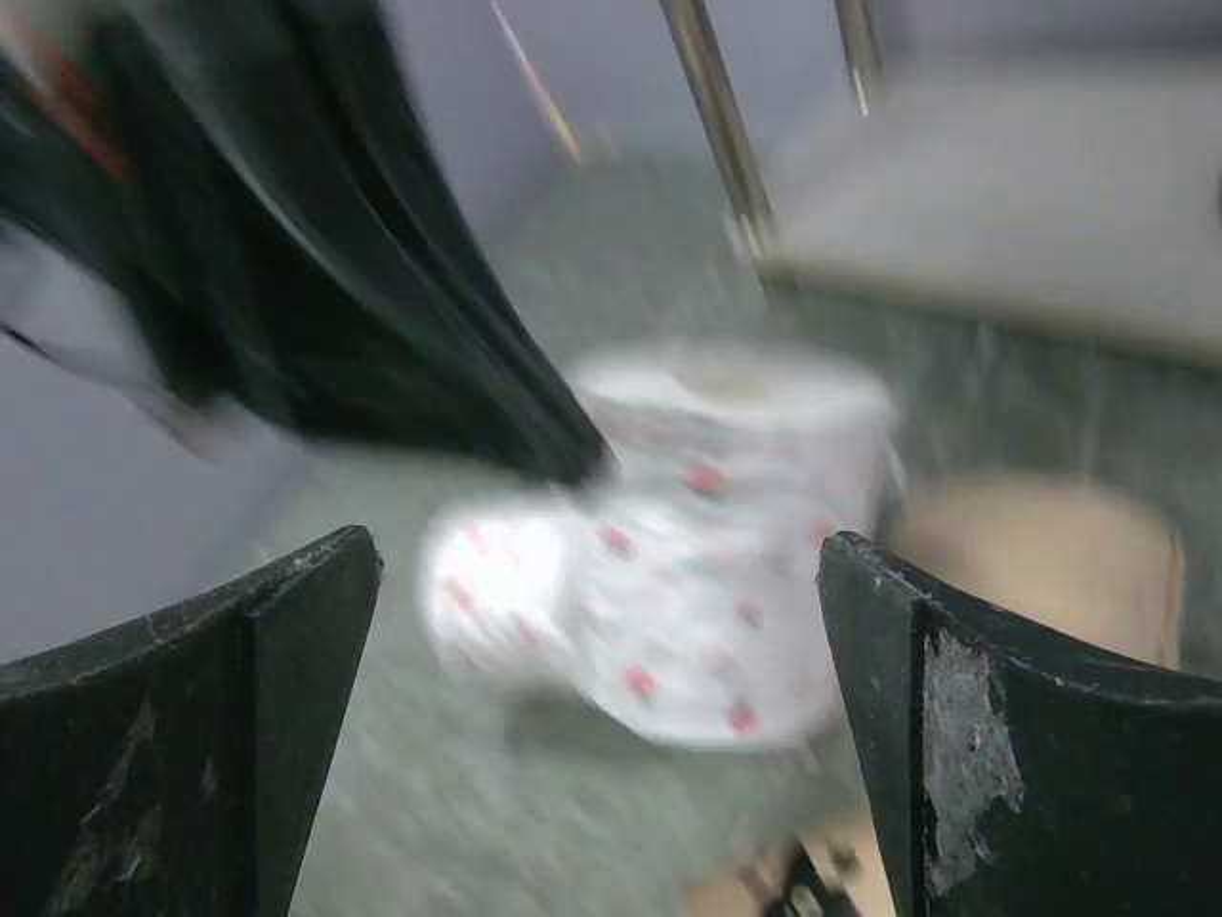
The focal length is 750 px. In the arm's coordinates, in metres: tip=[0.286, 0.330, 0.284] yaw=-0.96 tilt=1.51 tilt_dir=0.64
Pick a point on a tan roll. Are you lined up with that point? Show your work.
Tan roll: at (1062, 553)
Going straight down, the gripper lands at: (785, 728)
Offset right in the image ~ 0.107 m
Offset up in the image ~ 0.066 m
Image right, in the arm's axes = (cos(yaw), sin(yaw)) = (cos(-0.96), sin(-0.96)) = (0.574, -0.819)
Image up, in the arm's axes = (-sin(yaw), cos(yaw)) = (0.819, 0.574)
Move = offset right * image right + offset up * image up = 0.107 * (0.574, -0.819) + 0.066 * (0.819, 0.574) = (0.115, -0.050) m
Goal = tip + move = (0.286, 0.330) + (0.115, -0.050) = (0.401, 0.280) m
Length of the move = sqrt(0.115**2 + (-0.050)**2) = 0.125 m
Lined up (within 0.02 m)? 0.125 >= 0.02, so no
